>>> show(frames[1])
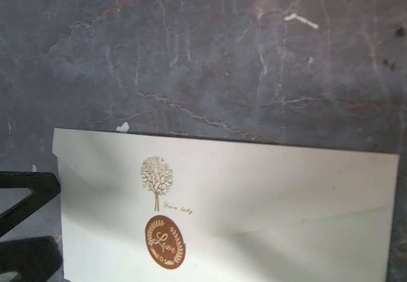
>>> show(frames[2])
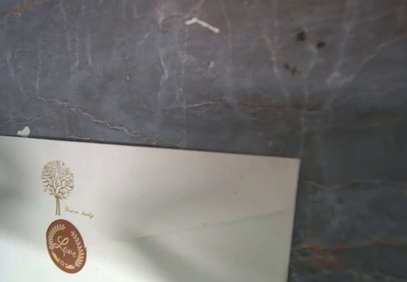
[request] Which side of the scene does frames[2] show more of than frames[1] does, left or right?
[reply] right
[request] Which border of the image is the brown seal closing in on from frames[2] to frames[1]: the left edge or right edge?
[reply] right edge
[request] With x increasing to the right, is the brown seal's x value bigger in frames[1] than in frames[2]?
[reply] yes
